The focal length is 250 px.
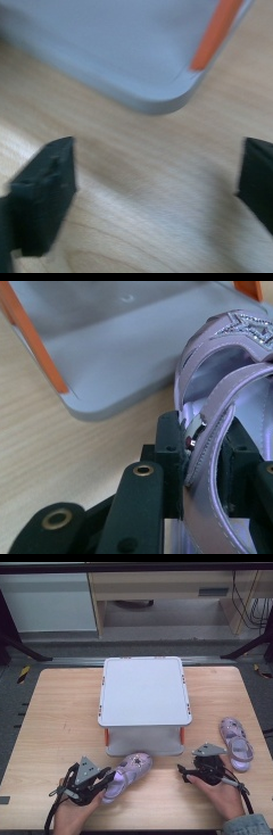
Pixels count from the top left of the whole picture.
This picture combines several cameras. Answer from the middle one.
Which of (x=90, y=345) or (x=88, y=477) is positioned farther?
(x=90, y=345)

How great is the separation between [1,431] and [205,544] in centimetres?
16.9

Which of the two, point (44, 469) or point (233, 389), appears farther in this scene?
point (44, 469)

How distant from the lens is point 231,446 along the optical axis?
2.98 inches

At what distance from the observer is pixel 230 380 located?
0.280 feet

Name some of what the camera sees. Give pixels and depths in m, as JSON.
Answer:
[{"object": "glitter star", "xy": [247, 329], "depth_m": 0.117}]

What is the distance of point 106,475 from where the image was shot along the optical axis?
6.57 inches

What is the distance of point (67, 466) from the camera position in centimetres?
17.2

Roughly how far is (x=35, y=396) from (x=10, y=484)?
0.073 m

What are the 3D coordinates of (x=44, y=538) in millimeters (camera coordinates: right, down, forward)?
(-19, 25, 55)

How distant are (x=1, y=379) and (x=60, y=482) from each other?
0.114 metres

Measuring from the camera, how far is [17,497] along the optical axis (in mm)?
163

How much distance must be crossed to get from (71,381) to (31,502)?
9.3cm

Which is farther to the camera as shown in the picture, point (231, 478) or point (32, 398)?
point (32, 398)

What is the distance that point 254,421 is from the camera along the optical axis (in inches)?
4.85

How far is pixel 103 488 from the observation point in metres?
0.161

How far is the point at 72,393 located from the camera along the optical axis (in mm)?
196

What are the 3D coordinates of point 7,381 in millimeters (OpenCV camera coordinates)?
(-107, -30, 223)
